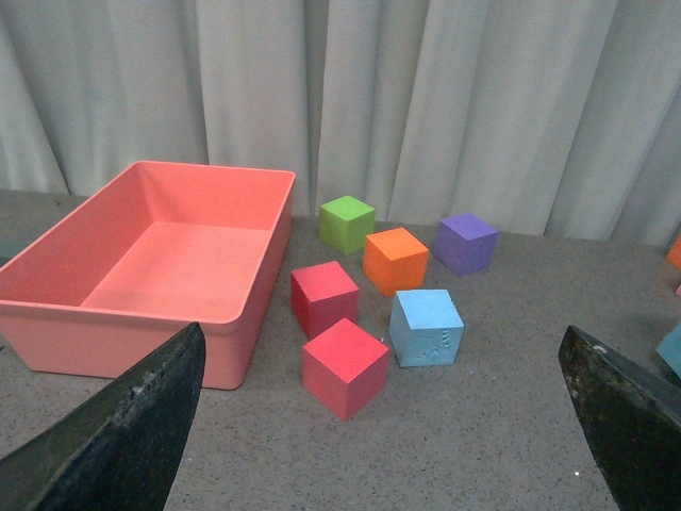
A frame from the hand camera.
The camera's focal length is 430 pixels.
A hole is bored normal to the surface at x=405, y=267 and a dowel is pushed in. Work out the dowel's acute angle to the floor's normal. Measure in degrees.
89 deg.

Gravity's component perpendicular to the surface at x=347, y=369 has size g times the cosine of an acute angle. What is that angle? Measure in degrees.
2 deg.

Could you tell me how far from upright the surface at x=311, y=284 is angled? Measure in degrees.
89 deg.

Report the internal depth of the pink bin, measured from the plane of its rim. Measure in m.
0.101 m.

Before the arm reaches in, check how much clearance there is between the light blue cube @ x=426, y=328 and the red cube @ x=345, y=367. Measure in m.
0.036 m.

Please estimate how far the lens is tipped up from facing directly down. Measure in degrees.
57 deg.

